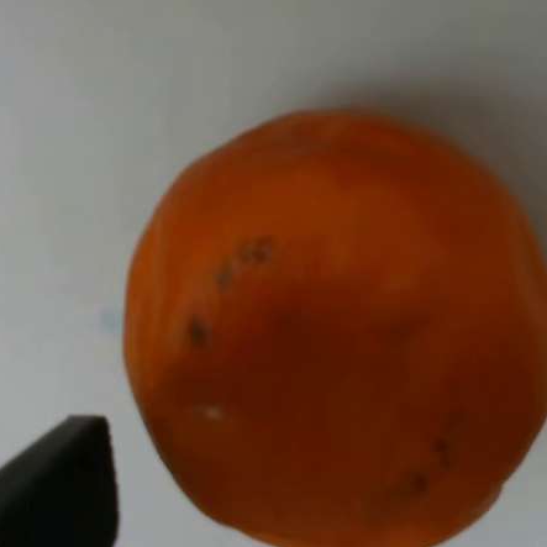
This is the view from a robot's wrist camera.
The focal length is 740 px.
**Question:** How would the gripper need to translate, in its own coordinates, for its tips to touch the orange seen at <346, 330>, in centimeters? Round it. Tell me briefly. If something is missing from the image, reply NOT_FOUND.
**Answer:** Roughly 0 centimeters to the left, 2 centimeters up and 0 centimeters back.

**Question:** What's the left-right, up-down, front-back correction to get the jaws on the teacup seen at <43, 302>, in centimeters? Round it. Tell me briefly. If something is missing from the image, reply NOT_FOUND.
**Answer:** NOT_FOUND

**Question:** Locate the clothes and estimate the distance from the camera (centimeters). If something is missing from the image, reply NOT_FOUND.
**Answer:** NOT_FOUND

